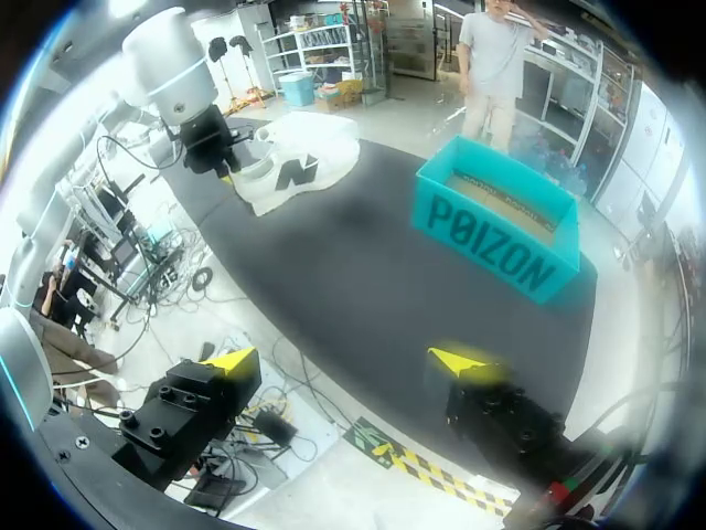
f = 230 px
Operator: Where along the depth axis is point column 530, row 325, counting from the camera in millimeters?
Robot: 391 mm or so.
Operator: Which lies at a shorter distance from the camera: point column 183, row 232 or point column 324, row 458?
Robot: Looks like point column 324, row 458.
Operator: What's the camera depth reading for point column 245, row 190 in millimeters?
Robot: Depth: 432 mm.
